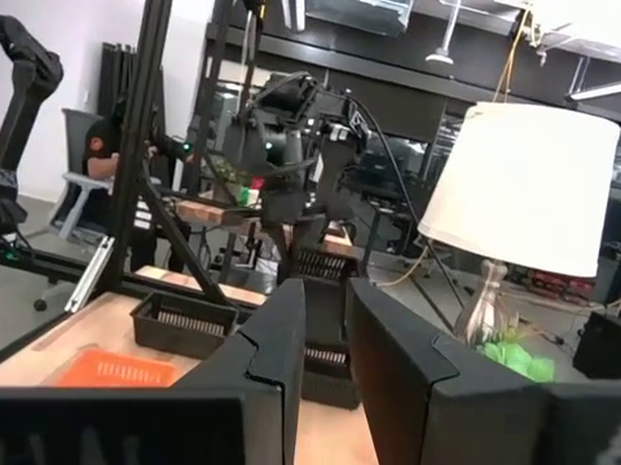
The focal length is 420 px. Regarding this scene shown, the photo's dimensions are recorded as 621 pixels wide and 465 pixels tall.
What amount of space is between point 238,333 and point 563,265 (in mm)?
580

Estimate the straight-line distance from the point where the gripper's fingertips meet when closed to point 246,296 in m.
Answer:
0.844

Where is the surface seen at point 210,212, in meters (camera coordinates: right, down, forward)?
(-0.431, -0.086, 1.795)

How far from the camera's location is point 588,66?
182.72 inches

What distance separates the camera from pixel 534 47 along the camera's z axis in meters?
4.596

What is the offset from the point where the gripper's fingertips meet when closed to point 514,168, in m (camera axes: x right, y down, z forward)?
(0.263, -0.103, 0.458)

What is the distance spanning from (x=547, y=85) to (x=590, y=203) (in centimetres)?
497.8

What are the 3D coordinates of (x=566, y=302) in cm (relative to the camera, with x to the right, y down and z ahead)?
(295.4, 81.7, 497.8)

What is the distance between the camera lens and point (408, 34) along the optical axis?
4.664 meters

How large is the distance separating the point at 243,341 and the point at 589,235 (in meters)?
0.617

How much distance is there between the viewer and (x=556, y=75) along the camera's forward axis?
4.687 metres

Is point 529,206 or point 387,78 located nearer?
point 529,206

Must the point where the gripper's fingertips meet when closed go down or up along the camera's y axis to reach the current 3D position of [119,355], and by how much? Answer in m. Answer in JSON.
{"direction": "down", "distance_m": 0.132}

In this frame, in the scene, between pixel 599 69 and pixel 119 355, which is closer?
pixel 119 355

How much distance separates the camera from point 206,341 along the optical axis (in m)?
0.629

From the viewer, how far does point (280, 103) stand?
0.545m

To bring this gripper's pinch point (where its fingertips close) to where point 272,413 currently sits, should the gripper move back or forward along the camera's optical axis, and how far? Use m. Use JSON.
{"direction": "back", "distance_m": 0.059}

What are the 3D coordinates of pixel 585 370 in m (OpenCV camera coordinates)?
(2.164, 1.087, 3.389)

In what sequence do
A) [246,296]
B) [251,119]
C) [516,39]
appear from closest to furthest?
[251,119]
[246,296]
[516,39]

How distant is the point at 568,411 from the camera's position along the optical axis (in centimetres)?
3.7

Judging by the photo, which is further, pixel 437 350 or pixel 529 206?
pixel 529 206

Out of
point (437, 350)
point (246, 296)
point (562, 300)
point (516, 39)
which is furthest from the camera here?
point (562, 300)

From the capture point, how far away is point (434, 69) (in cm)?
471.9

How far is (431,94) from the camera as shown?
4759 mm

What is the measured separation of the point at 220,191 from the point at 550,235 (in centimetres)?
170.7

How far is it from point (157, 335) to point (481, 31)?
5.114m

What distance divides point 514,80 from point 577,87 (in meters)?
0.681
